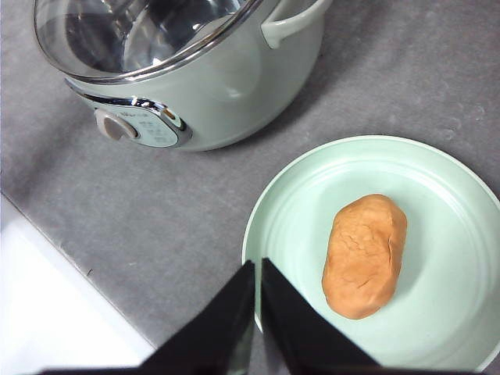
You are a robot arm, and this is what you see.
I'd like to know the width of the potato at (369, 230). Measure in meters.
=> Approximately 0.050 m.
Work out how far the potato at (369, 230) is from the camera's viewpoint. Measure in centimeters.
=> Roughly 24.0 cm from the viewpoint.
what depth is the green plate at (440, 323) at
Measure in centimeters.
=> It's about 25.7 cm away.
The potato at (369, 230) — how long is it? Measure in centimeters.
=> Somewhere around 8.7 cm.
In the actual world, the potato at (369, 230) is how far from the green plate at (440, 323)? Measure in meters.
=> It comes to 0.091 m.
